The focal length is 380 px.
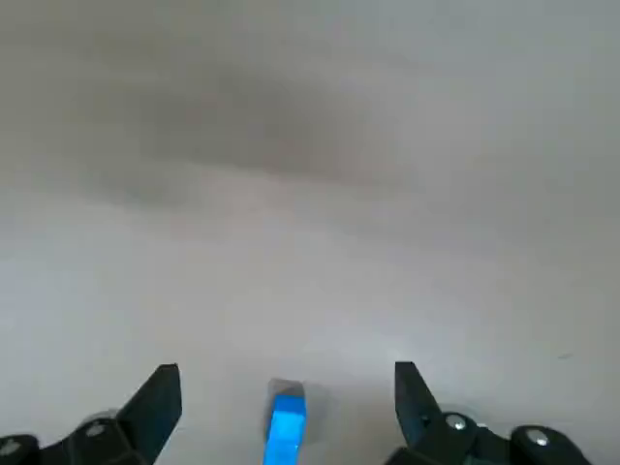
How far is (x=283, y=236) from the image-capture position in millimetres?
233

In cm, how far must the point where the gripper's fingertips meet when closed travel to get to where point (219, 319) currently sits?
9.7

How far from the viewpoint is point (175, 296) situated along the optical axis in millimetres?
236

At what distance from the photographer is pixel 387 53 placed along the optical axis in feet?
0.710

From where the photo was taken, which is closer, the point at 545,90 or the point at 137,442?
the point at 137,442

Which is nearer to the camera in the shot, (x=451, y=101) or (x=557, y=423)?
(x=451, y=101)

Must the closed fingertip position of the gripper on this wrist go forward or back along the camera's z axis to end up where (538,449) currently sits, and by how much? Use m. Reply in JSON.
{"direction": "back", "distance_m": 0.071}

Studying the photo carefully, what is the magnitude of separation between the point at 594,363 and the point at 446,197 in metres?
0.152

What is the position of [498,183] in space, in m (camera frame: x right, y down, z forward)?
(0.115, -0.031, 0.229)

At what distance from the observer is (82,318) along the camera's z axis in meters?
0.236

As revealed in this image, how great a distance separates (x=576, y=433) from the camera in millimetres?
254

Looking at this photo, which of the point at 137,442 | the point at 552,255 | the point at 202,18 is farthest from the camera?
the point at 552,255

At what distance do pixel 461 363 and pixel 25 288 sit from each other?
11.15 inches

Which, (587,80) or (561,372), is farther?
(561,372)

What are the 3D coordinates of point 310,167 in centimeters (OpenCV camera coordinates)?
(0.0, -4.0, 22.6)

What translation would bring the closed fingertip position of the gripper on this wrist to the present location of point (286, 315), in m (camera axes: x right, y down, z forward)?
(-0.007, -0.003, 0.084)

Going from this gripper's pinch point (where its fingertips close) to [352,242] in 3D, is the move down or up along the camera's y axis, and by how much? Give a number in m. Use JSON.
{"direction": "up", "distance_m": 0.049}

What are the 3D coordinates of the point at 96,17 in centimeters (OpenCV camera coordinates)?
(-12.1, -12.2, 21.0)

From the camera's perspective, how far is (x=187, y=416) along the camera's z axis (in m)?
0.246

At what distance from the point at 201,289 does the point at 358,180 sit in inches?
4.68

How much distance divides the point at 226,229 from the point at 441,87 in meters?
0.154

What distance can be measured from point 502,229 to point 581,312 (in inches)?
3.10

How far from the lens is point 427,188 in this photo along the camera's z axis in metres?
0.229

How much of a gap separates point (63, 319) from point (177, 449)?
11.4cm

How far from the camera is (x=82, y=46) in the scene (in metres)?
0.212

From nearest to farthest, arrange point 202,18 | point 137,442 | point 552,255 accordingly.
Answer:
point 137,442
point 202,18
point 552,255

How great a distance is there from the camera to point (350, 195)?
0.229m
